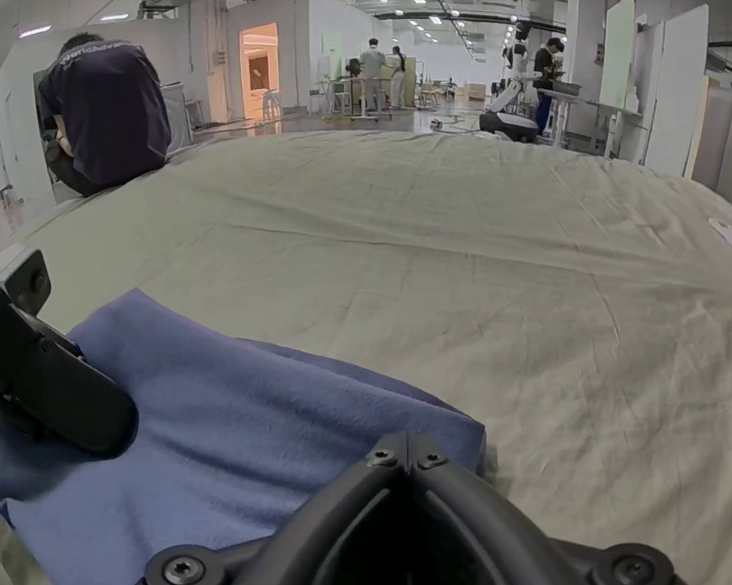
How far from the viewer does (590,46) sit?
3.311m

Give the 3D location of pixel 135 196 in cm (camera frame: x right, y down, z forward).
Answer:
(-48.6, -19.6, 56.0)

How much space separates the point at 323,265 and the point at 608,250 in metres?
0.302

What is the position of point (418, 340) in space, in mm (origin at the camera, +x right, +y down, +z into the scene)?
(33, 30, 204)

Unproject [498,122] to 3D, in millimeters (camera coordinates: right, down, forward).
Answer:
(1471, -1978, 3234)

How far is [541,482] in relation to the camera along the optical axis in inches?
4.74

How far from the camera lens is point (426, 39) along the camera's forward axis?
5.421 meters

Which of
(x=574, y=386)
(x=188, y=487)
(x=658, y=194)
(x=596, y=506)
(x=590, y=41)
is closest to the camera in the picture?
(x=596, y=506)

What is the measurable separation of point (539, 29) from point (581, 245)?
23.845 feet

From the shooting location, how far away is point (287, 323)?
0.727 feet

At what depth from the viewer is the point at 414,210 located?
37.5 centimetres

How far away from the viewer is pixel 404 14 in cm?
520.1

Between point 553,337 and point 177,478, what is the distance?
241mm

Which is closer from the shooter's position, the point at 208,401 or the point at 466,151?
the point at 208,401

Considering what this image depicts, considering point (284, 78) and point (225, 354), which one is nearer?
point (225, 354)

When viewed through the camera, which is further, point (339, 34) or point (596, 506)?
point (339, 34)

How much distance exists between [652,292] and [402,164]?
0.457m

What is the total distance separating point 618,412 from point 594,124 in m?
5.537

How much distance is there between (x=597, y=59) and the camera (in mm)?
3355

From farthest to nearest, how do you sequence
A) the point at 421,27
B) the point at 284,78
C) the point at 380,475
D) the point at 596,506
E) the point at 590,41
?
the point at 284,78
the point at 421,27
the point at 590,41
the point at 596,506
the point at 380,475

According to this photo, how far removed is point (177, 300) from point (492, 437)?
25.3 centimetres

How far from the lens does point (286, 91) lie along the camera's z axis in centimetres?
617.0

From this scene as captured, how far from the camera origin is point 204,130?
601.3 cm
